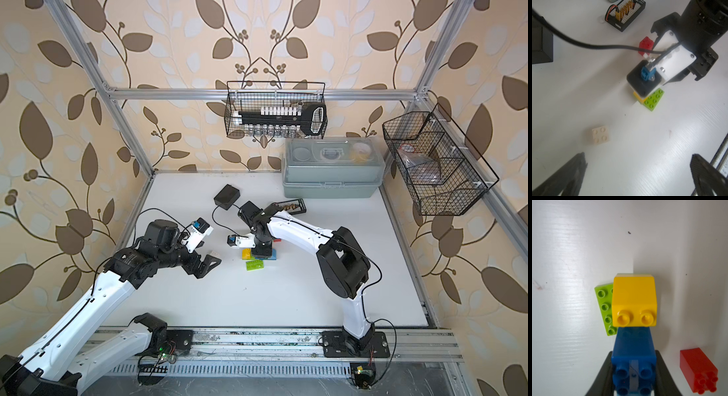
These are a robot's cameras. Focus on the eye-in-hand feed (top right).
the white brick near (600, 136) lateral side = left
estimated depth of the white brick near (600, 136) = 22.1 centimetres
